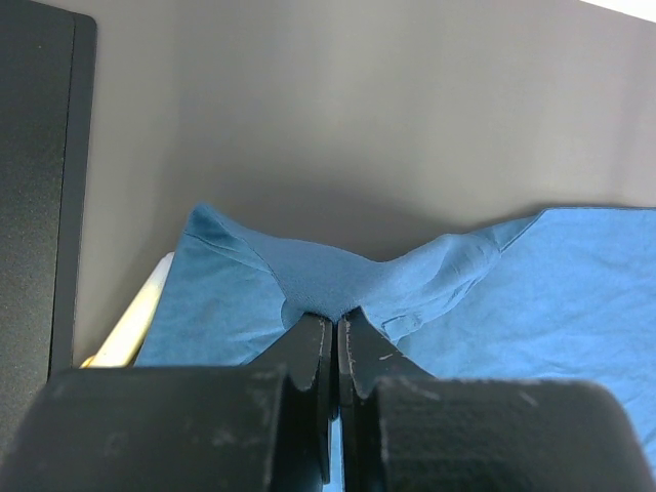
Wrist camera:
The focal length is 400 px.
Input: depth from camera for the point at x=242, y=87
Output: around 22.3 centimetres
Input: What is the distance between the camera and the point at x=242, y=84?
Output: around 22.3 centimetres
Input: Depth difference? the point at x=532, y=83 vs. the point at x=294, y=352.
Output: around 18.0 centimetres
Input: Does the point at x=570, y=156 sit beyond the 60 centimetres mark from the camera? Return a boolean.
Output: false
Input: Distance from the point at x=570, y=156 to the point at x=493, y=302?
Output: around 11.8 centimetres
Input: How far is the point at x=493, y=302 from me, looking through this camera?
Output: around 28.4 centimetres
